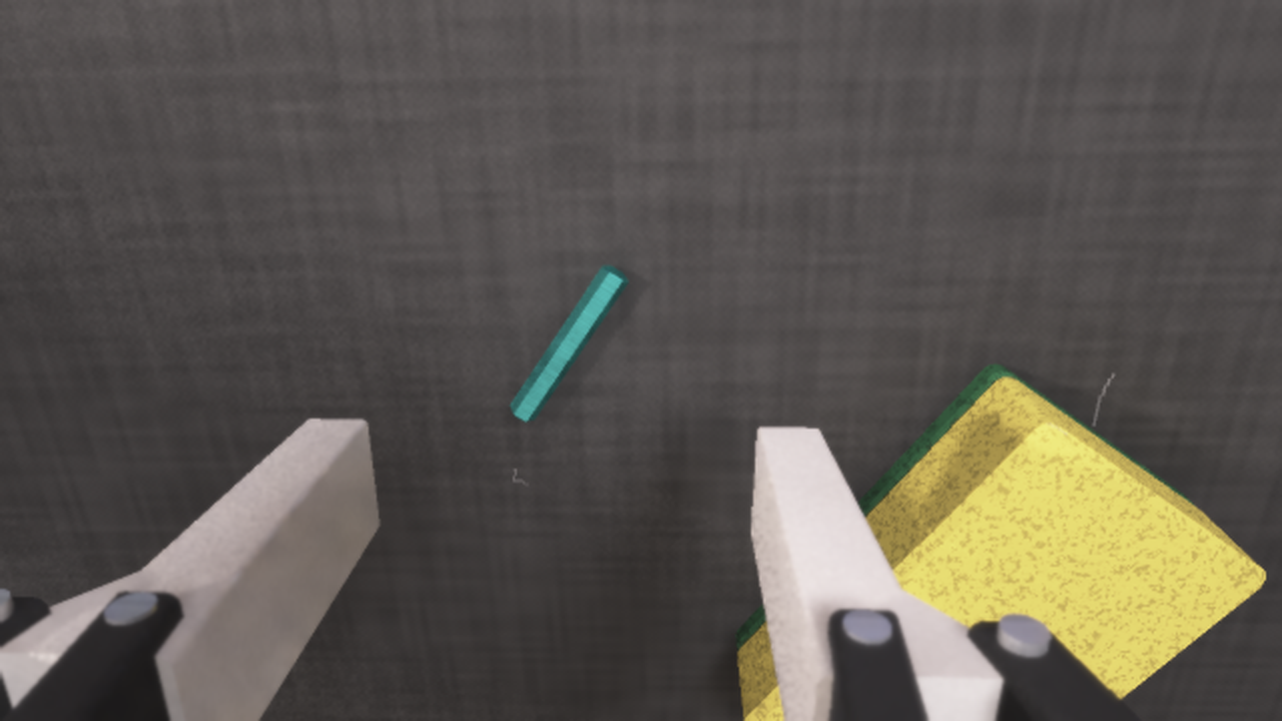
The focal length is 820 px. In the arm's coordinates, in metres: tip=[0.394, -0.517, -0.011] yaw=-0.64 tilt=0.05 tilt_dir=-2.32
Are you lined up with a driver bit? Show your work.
Driver bit: pixel (569, 343)
Going straight down, the gripper lands at: (592, 351)
Gap right in the image ≈ -0.004 m
Gap up in the image ≈ 0.004 m
Image right, in the arm's axes = (cos(yaw), sin(yaw)) = (cos(-0.64), sin(-0.64)) = (0.802, -0.597)
Image up, in the arm's axes = (-sin(yaw), cos(yaw)) = (0.597, 0.802)
Move = gap right * image right + gap up * image up = -0.004 * (0.802, -0.597) + 0.004 * (0.597, 0.802) = (-0.001, 0.006) m
New position = tip + move = (0.394, -0.517) + (-0.001, 0.006) = (0.393, -0.511) m
Distance to move = sqrt((-0.001)^2 + 0.006^2) = 0.006 m
Lined up (within 0.02 m)? 0.006 < 0.02, so yes
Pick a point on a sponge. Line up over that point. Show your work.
Sponge: pixel (1038, 539)
Going straight down, the gripper lands at: (592, 351)
Gap right in the image ≈ 0.091 m
Gap up in the image ≈ -0.026 m
Image right, in the arm's axes = (cos(yaw), sin(yaw)) = (cos(-0.64), sin(-0.64)) = (0.802, -0.597)
Image up, in the arm's axes = (-sin(yaw), cos(yaw)) = (0.597, 0.802)
Move = gap right * image right + gap up * image up = 0.091 * (0.802, -0.597) + (-0.026) * (0.597, 0.802) = (0.057, -0.075) m
New position = tip + move = (0.394, -0.517) + (0.057, -0.075) = (0.451, -0.592) m
Distance to move = sqrt(0.057^2 + (-0.075)^2) = 0.094 m
Lined up before the move (within 0.02 m)? 0.094 >= 0.02, so no
